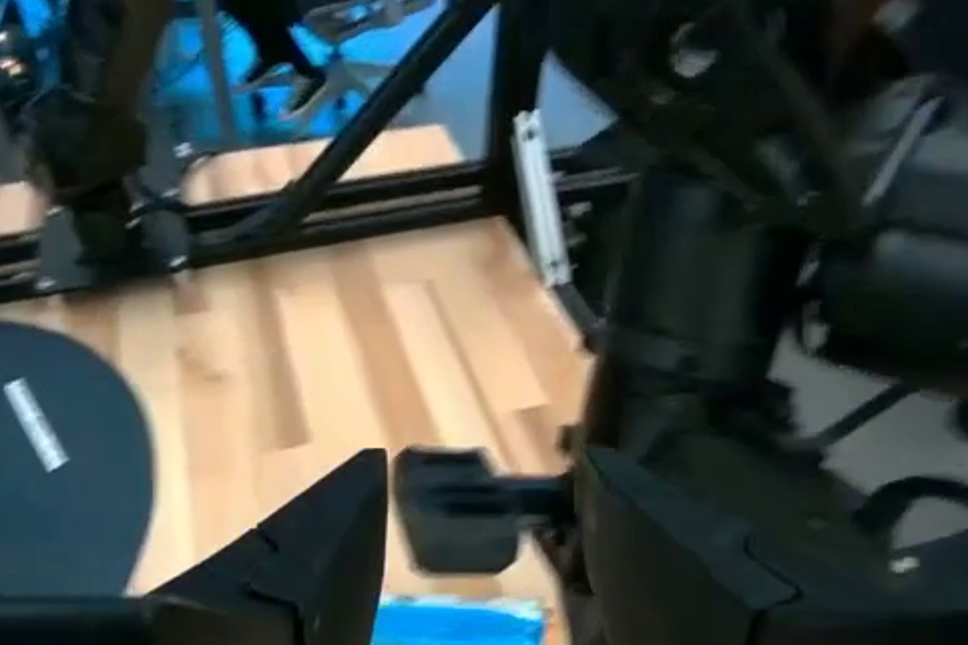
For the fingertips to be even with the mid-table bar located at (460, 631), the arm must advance 19.5 centimetres.
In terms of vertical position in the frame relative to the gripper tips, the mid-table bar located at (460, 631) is further down.
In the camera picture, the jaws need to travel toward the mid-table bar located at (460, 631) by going down.
